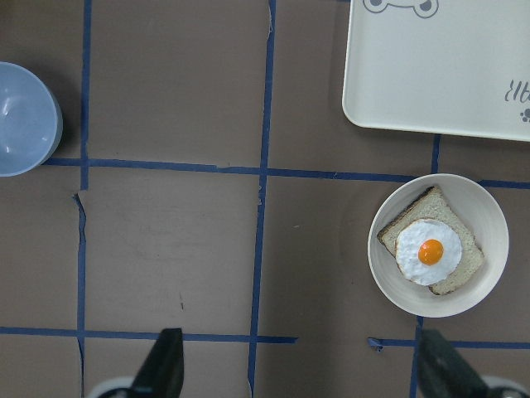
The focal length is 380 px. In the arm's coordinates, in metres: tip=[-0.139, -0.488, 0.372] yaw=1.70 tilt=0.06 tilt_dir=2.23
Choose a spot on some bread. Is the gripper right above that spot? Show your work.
Bread: at (429, 205)
Where the gripper would land: (262, 221)
Gap right in the image ≈ 0.228 m
Gap up in the image ≈ 0.022 m
Image right, in the arm's axes = (cos(yaw), sin(yaw)) = (cos(1.70), sin(1.70)) = (-0.129, 0.992)
Image up, in the arm's axes = (-sin(yaw), cos(yaw)) = (-0.992, -0.129)
Move = gap right × image right + gap up × image up = 0.228 × (-0.129, 0.992) + 0.022 × (-0.992, -0.129) = (-0.051, 0.223) m
Goal = tip + move = (-0.139, -0.488) + (-0.051, 0.223) = (-0.190, -0.265) m
Distance to move = √((-0.051)² + 0.223²) = 0.229 m
Lined up (within 0.02 m)? 0.229 ≥ 0.02, so no
